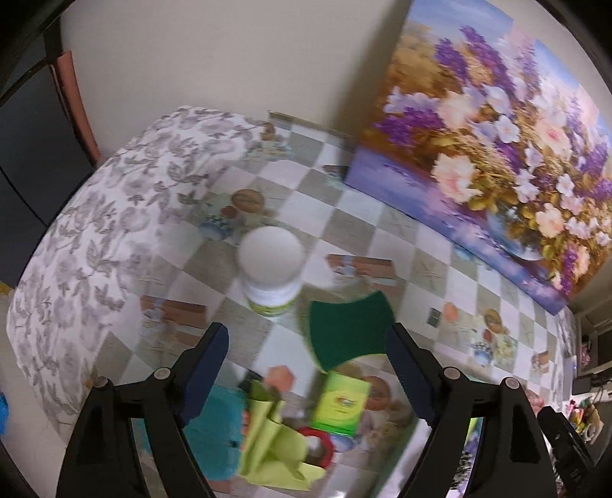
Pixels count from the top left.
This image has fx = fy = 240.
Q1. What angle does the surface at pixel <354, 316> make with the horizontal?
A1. 2 deg

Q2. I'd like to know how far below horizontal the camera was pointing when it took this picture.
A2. 60 deg

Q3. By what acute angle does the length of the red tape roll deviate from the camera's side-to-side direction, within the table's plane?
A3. 64 deg

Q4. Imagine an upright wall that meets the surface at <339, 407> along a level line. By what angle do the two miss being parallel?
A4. 87 deg

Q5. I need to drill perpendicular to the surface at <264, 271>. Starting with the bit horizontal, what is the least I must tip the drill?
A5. 83 deg

